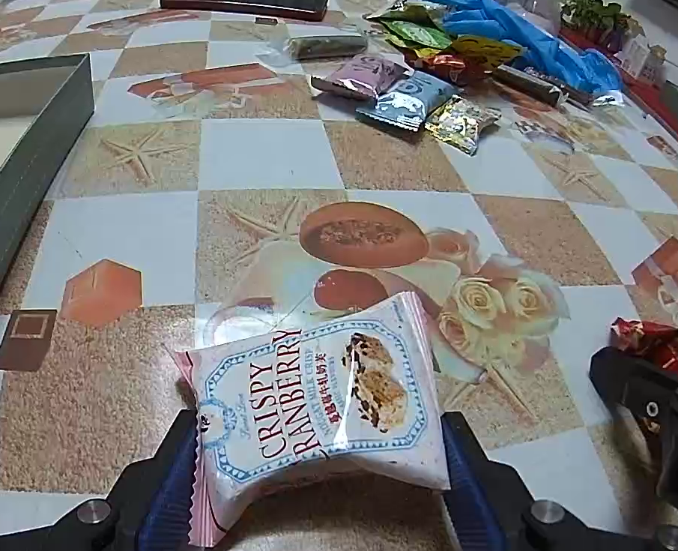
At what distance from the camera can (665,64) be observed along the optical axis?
1547 millimetres

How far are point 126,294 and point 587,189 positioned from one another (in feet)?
0.85

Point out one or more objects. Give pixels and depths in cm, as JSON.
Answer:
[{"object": "crumpled red wrapper", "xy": [650, 339], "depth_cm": 13.9}, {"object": "desk", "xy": [407, 199], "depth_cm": 20.7}]

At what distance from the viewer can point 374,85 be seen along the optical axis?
25.8cm

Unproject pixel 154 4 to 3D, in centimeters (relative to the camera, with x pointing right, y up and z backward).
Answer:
(-18.0, 27.5, -37.8)

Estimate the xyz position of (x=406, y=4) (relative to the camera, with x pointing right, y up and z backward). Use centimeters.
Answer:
(6.9, 27.0, -39.8)

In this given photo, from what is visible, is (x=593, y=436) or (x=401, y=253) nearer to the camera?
(x=593, y=436)

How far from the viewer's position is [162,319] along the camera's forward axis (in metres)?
0.14

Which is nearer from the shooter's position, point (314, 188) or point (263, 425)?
point (263, 425)

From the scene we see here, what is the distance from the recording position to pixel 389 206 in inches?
7.96

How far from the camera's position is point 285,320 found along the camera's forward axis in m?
0.15

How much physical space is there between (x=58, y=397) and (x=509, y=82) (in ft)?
1.26

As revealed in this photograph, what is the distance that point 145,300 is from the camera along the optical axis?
0.478 feet

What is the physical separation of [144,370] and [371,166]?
5.68 inches

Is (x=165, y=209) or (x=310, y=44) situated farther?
(x=310, y=44)

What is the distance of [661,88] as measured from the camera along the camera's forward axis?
155.9 centimetres

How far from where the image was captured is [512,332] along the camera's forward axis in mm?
165

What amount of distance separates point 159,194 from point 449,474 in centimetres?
15.5
